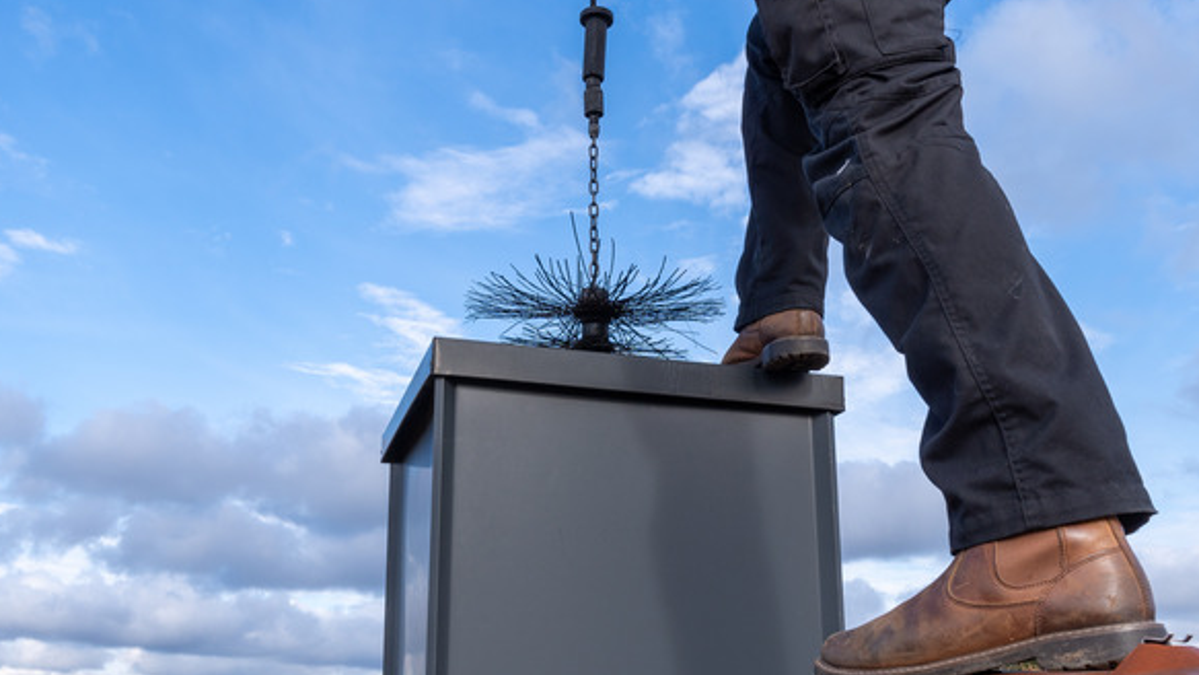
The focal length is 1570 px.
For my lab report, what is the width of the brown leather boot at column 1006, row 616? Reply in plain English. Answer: The brown leather boot at column 1006, row 616 measures 0.3 ft across.
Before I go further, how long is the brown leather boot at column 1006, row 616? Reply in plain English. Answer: The true length of the brown leather boot at column 1006, row 616, not its pixel size, is 0.9 ft.
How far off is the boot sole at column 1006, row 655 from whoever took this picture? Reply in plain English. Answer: In camera coordinates, the boot sole at column 1006, row 655 has a depth of 4.2 ft.
